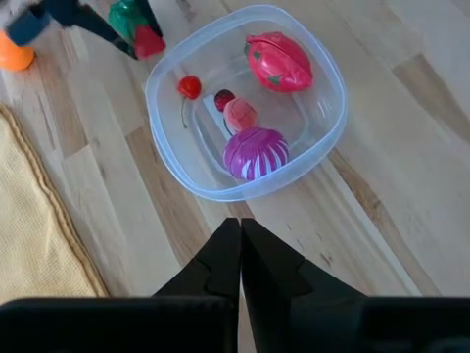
Let me know whether the magenta ball exceeds 10 cm in width. Answer in JSON. -> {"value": false}
Estimate the true distance between the red fruit at (279, 61) and the magenta ball at (258, 154). Answer in centimetres. Answer in JSON. -> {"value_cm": 8.3}
